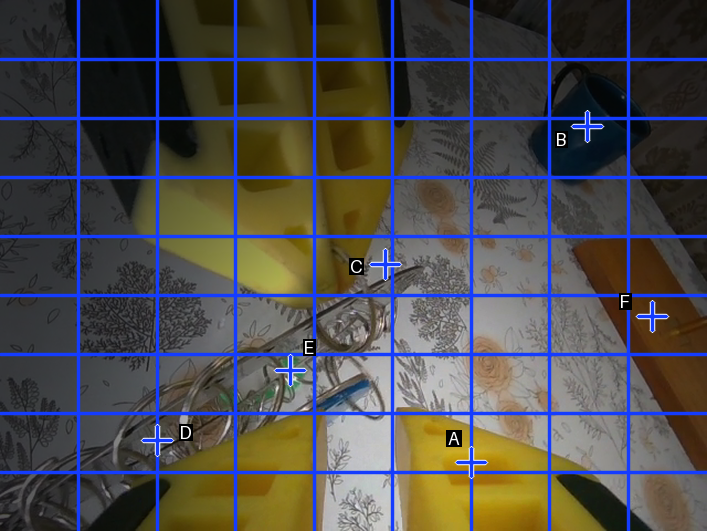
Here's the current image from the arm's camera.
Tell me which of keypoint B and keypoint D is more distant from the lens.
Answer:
keypoint B
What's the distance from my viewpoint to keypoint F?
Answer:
about 39.9 centimeters
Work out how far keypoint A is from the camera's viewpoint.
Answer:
about 7.1 centimeters
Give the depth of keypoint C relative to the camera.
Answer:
about 31.4 centimeters
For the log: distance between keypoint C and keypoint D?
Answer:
about 18.2 centimeters
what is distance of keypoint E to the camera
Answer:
about 23.9 centimeters
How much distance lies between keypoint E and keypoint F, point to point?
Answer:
about 35.2 centimeters
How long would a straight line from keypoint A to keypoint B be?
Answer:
about 44.6 centimeters
